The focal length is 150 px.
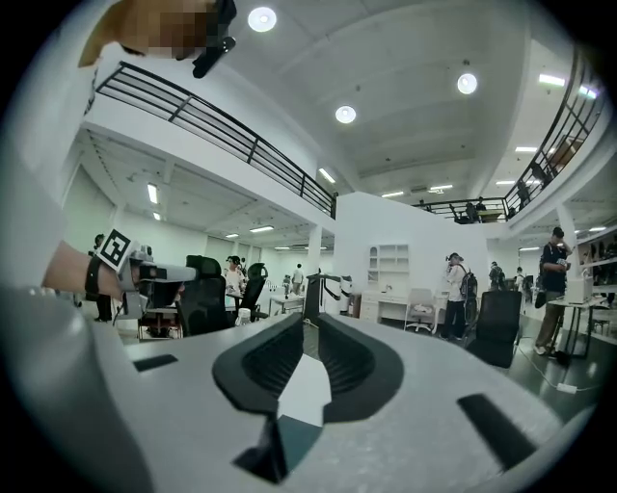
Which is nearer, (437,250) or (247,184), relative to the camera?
(247,184)

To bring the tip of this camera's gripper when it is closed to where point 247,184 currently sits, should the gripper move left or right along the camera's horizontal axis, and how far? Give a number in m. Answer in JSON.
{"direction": "left", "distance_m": 1.058}

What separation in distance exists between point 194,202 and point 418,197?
9804mm

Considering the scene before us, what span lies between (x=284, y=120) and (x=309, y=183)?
76.60 inches

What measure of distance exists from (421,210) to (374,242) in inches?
57.36

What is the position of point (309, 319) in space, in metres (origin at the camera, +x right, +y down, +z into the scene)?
(0.018, 1.633, 2.809)

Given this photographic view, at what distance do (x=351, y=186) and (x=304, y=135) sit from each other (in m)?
3.070

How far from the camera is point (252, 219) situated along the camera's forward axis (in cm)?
439.7

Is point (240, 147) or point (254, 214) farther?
point (254, 214)

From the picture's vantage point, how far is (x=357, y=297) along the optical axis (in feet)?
10.153

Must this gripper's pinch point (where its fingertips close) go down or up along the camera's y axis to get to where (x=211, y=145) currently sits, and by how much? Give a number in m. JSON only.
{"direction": "up", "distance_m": 1.534}

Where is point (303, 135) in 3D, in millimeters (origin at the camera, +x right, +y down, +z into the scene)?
(-177, -3183, 3778)

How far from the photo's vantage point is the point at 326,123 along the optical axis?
13.712 ft

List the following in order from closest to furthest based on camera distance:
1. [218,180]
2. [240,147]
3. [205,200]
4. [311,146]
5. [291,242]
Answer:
[218,180], [240,147], [205,200], [311,146], [291,242]

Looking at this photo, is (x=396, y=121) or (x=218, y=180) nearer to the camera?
(x=218, y=180)

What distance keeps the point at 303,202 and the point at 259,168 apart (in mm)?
1250

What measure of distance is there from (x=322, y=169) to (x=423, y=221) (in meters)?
4.885

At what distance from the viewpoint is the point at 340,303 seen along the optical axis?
3.044 meters

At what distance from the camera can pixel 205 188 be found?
106.31 inches

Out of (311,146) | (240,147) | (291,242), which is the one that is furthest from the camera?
(291,242)

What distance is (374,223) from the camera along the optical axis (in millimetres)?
3697

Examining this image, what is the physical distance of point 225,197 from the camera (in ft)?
10.268

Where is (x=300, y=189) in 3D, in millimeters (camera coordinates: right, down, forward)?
(-228, -1351, 3625)

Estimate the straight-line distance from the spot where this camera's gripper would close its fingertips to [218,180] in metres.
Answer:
2.722

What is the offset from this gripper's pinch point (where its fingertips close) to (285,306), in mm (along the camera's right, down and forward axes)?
(-476, 1311, 2730)

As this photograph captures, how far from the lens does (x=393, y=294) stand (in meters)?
2.962

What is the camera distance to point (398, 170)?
557.3cm
